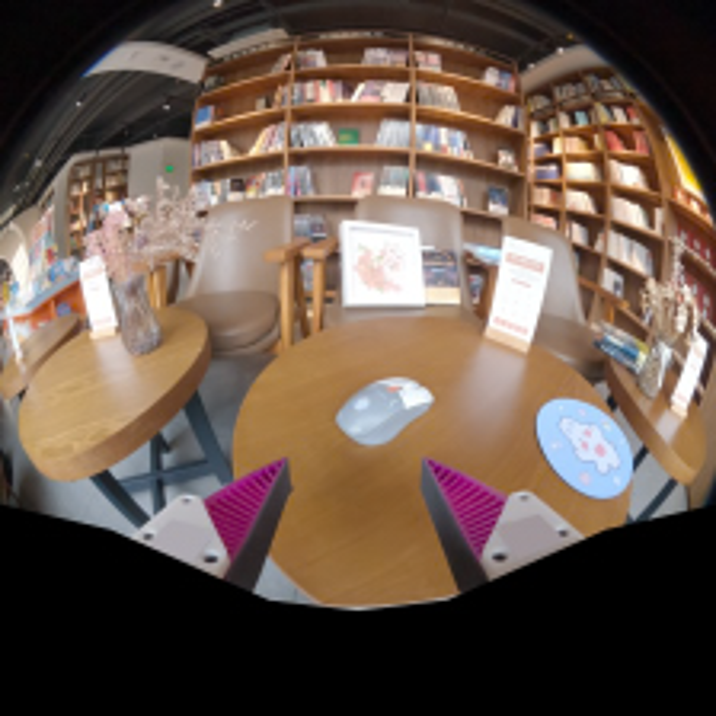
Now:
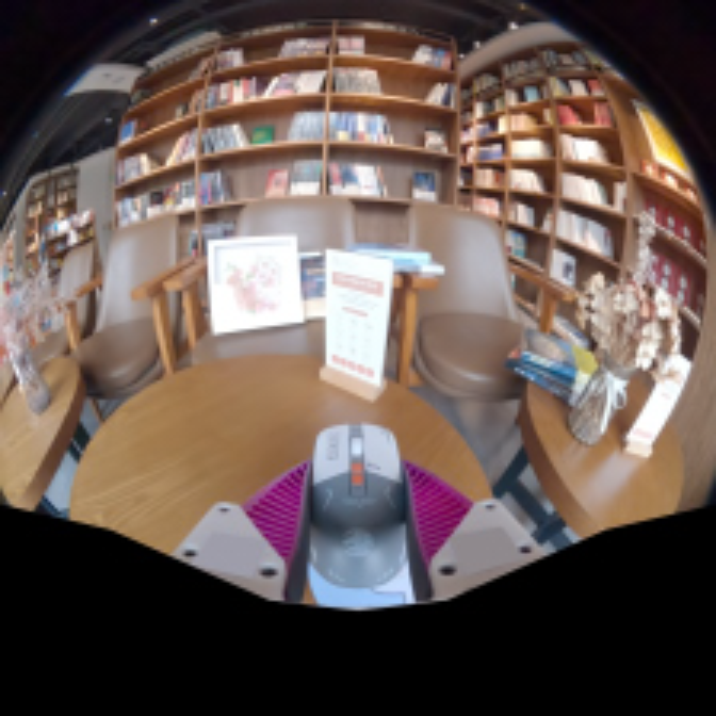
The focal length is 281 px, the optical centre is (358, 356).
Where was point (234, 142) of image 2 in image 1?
[324, 140]
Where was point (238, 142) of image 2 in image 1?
[327, 140]
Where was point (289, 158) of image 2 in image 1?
[374, 162]
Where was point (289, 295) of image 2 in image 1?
[412, 280]
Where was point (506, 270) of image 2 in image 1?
[576, 281]
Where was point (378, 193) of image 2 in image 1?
[459, 203]
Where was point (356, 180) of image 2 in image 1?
[440, 189]
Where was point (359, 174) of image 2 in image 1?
[442, 183]
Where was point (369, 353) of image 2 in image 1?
[527, 316]
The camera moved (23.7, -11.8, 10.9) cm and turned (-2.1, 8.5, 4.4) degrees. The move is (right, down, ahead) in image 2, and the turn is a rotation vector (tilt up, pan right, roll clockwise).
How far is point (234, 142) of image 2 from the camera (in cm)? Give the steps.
In image 1: (324, 140)
Lens distortion: too large to triangulate
Estimated depth ≈ 125.1 cm
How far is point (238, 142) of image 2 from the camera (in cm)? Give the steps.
In image 1: (327, 140)
Lens distortion: too large to triangulate
Estimated depth ≈ 125.7 cm
